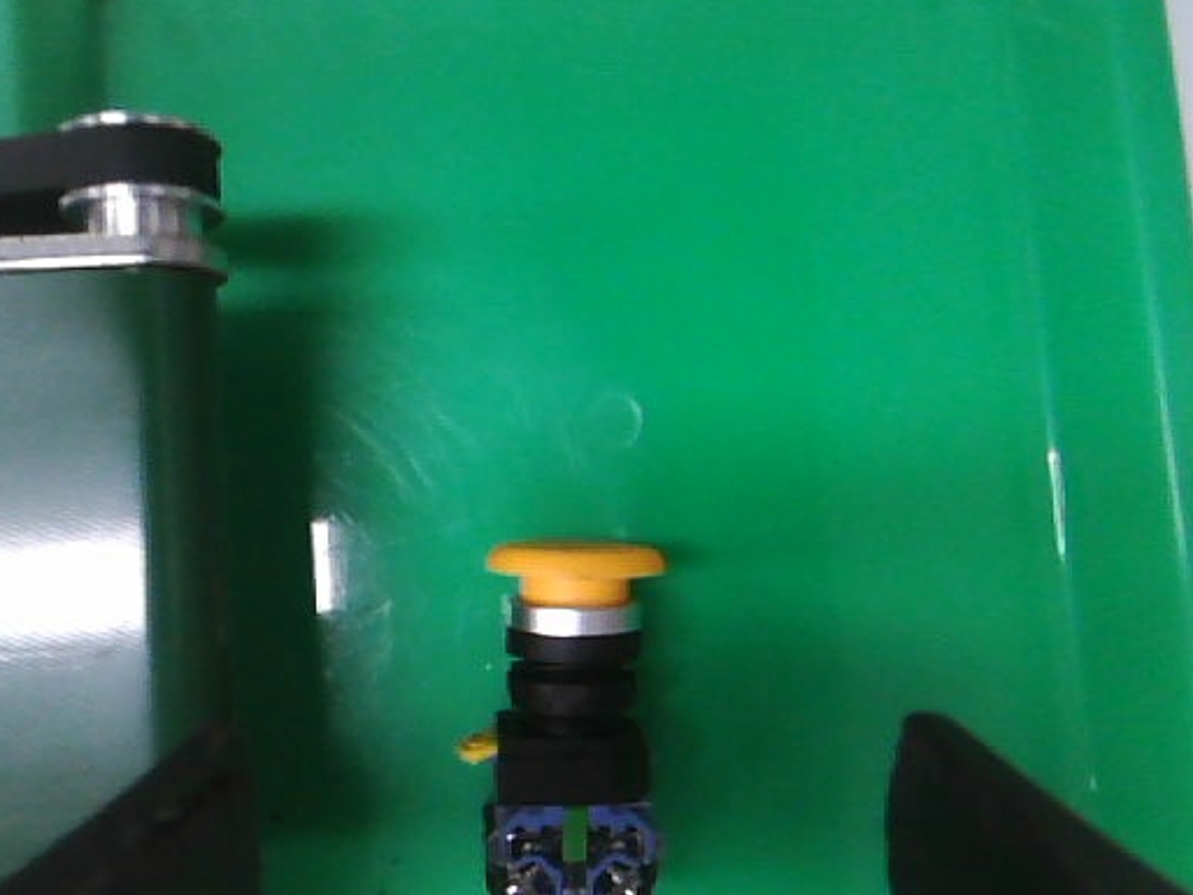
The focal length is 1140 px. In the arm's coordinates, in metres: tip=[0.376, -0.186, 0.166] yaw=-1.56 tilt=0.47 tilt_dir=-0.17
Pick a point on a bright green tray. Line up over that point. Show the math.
Bright green tray: at (784, 273)
Where the gripper would land: (545, 711)
Offset right in the image ~ 0.062 m
Offset up in the image ~ 0.102 m
Image right, in the arm's axes = (cos(yaw), sin(yaw)) = (cos(-1.56), sin(-1.56)) = (0.011, -1.000)
Image up, in the arm's axes = (-sin(yaw), cos(yaw)) = (1.000, 0.011)
Move = offset right * image right + offset up * image up = 0.062 * (0.011, -1.000) + 0.102 * (1.000, 0.011) = (0.103, -0.061) m
Target = tip + move = (0.376, -0.186) + (0.103, -0.061) = (0.479, -0.247) m
Distance to move = sqrt(0.103**2 + (-0.061)**2) = 0.120 m
Lined up before the move (within 0.02 m)? 0.120 >= 0.02, so no
